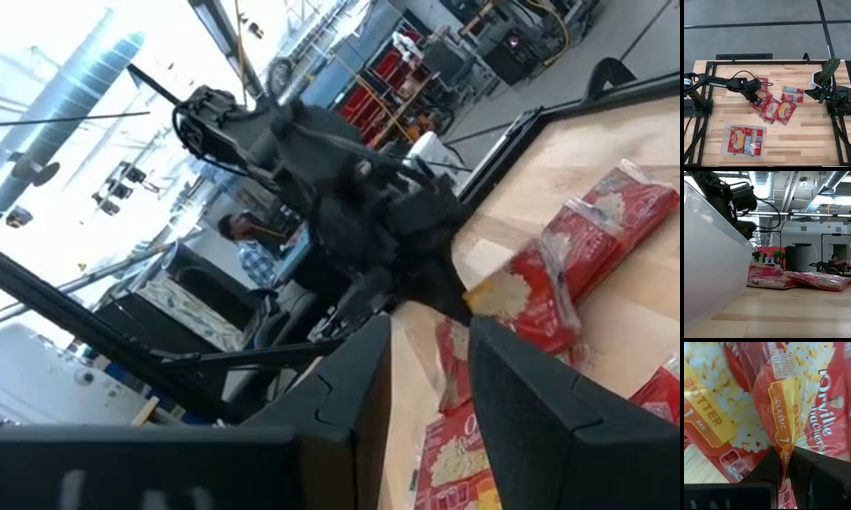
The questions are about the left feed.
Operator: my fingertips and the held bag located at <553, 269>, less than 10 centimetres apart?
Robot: No.
